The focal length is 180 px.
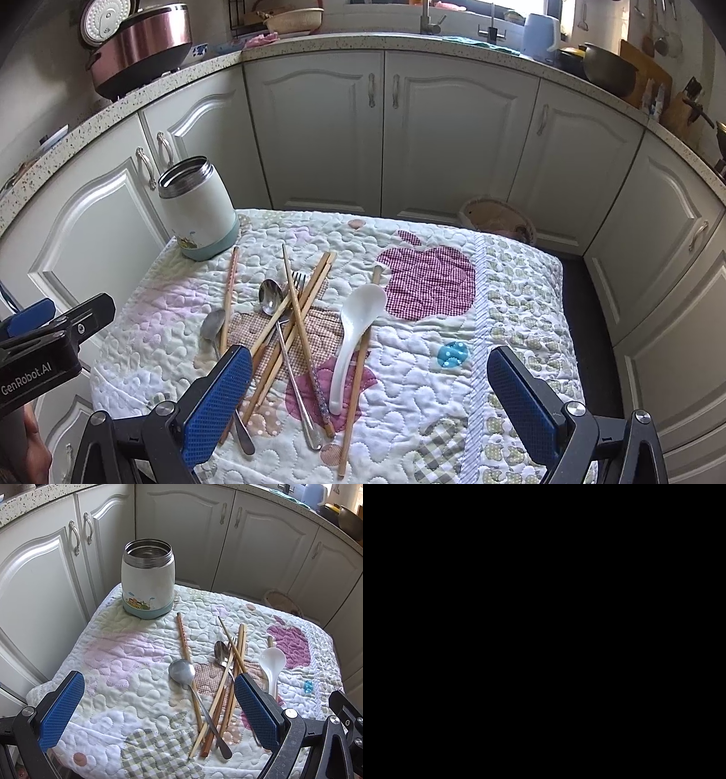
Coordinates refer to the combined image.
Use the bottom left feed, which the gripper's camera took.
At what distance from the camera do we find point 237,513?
676 millimetres

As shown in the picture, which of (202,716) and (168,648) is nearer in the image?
(202,716)

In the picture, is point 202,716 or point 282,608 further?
point 282,608

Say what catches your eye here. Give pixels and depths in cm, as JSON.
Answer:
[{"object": "quilted table", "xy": [114, 660], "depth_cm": 28.3}, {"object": "white open-topped jar", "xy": [148, 579], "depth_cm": 28.2}, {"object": "large metal spoon", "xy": [182, 671], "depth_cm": 28.5}]

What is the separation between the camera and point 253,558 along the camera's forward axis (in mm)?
841

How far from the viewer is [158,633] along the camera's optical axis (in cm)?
33.0

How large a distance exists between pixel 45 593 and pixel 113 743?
14.79 inches

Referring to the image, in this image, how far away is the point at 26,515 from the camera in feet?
0.660

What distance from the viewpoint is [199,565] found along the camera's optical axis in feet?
3.094

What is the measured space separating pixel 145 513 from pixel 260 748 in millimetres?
961

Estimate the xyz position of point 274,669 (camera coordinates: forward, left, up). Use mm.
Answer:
(309, -176, -71)

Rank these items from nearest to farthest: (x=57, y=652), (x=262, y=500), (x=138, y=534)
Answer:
(x=57, y=652)
(x=262, y=500)
(x=138, y=534)

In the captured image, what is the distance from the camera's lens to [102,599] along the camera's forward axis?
2.267 ft

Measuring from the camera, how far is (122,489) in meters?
0.543

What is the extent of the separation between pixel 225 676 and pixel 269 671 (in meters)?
0.095

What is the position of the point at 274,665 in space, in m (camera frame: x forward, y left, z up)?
(0.312, -0.180, -0.066)

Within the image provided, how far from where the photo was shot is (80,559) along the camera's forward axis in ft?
1.500

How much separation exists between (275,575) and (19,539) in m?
1.075
